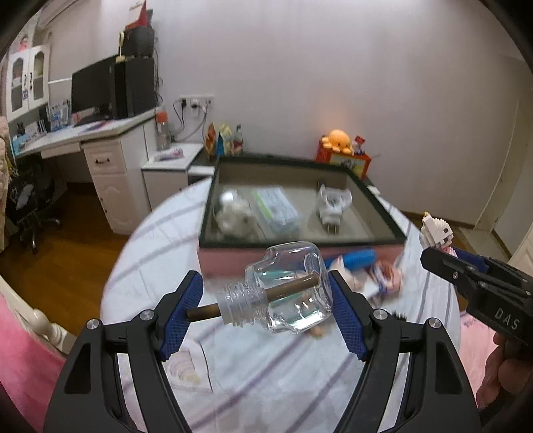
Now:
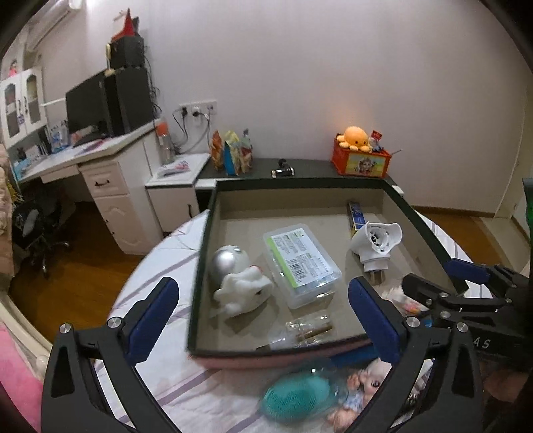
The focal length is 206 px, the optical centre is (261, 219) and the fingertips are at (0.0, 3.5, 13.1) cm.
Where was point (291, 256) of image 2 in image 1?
[270, 203]
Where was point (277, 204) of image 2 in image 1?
[263, 177]
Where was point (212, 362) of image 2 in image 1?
[211, 257]
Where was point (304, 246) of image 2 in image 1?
[279, 199]
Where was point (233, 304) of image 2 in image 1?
[228, 223]
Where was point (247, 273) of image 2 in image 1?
[240, 204]
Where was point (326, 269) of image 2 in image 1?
[294, 213]
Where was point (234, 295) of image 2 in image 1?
[229, 215]
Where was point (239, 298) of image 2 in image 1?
[232, 217]
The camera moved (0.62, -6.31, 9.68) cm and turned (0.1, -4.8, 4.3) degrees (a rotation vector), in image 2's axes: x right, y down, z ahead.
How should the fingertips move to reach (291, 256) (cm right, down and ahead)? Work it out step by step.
In image 1: (270, 203)
Lens distortion: small
With the camera's turn undone = (270, 203) rotated by (-0.1, 4.8, -4.3) degrees = (286, 202)
Shift in y = 202 - 256 = -54 px
Pixels from centre = 202 - 219 = -17 px
Depth = (focal length · move down - pixels from centre · move ahead) / shift = (206 · (-6.31) - (-17) · 9.68) / (-54) = (-1299.86 - (-164.56)) / (-54) = -1135.3 / (-54) = 21.0 cm
Right of the camera ≈ 3.2 cm
Down from the camera ≈ 3.9 cm
Offset = (right, down, depth) - fingertips = (3.2, 3.9, 21.0) - (0.0, 3.5, 13.1) = (3.2, 0.4, 7.9) cm
Would closing now pinch that exact spot? no
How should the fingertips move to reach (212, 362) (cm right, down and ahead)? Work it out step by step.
In image 1: (211, 257)
Lens distortion: too large to triangulate
Depth by eye ≈ 12.5 cm
Right of the camera ≈ -3.7 cm
Down from the camera ≈ 10.9 cm
Offset = (right, down, depth) - fingertips = (-3.7, 10.9, 12.5) - (0.0, 3.5, 13.1) = (-3.7, 7.4, -0.6) cm
Would closing now pinch that exact spot? no
